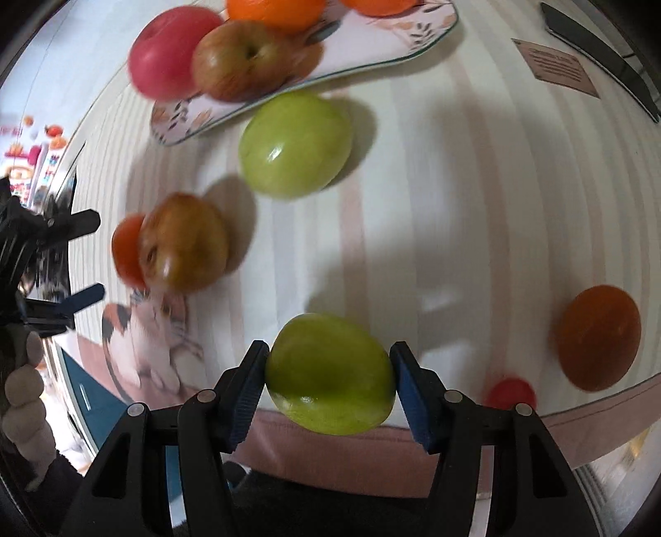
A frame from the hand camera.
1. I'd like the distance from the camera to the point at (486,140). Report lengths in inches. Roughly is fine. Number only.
4
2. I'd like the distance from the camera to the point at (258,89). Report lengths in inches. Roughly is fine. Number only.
5
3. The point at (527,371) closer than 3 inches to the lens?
Nope
